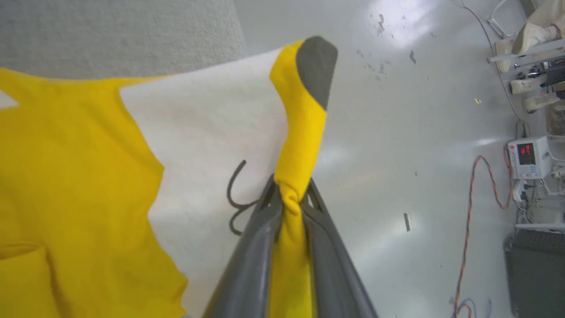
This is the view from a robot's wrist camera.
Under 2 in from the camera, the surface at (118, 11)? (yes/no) no
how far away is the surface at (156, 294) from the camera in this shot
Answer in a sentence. The surface at (156, 294) lies at roughly 5.4 in from the camera.
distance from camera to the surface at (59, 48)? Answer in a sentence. Looking through the camera, the surface at (59, 48) is about 4.7 in away.
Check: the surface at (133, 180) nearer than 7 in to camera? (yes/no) yes
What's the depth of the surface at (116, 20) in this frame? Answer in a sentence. From the viewpoint of this photo, the surface at (116, 20) is 5.3 in away.
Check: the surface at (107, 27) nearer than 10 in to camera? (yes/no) yes
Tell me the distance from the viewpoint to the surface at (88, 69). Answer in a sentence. In this image, the depth of the surface at (88, 69) is roughly 5.0 in.
